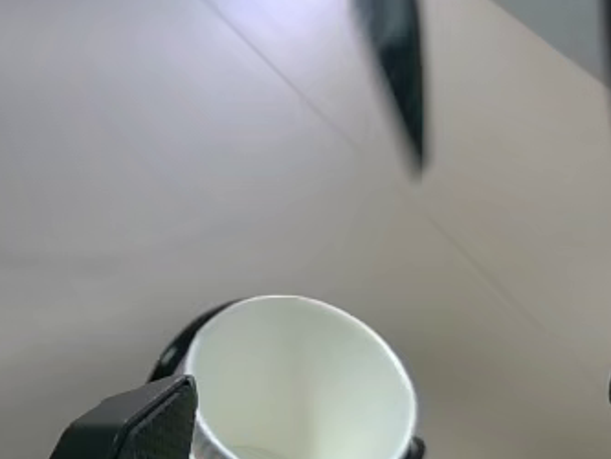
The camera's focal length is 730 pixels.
Measure how far the spot at pixel (224,175) and the spot at pixel (28,296) are from each other.
Options: 0.169 meters | 0.293 meters
=> 0.169 meters
Measure how far the spot at pixel (160,65) and the spot at pixel (329,382) are from each other.
Options: 0.660 meters | 0.389 meters | 0.230 meters | 0.136 meters
=> 0.389 meters
Measure how far the spot at pixel (527,287) and the spot at pixel (266,65) are from each other.
Options: 0.288 meters | 0.414 meters
=> 0.288 meters
Give me the range from the camera to the spot at pixel (527,287).
Options: 0.909 meters | 0.252 meters | 0.478 meters | 1.728 meters
=> 0.478 meters
the spot at pixel (522,250) or the spot at pixel (28,296) nearer to camera
Options: the spot at pixel (522,250) | the spot at pixel (28,296)
=> the spot at pixel (28,296)
